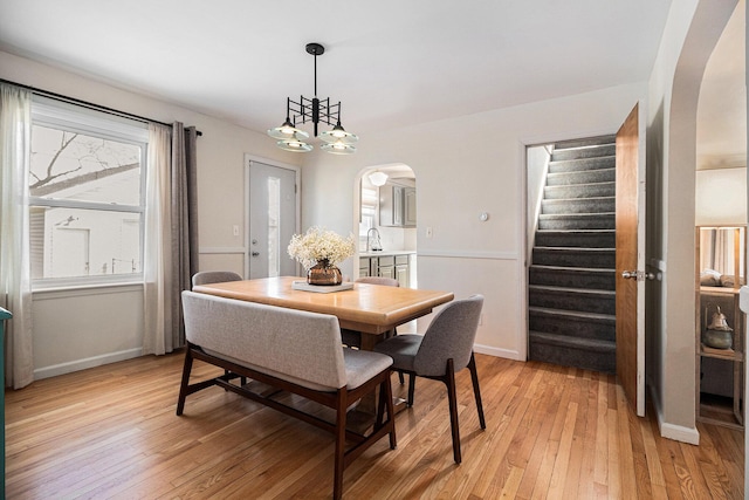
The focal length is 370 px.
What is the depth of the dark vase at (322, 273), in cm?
252.0
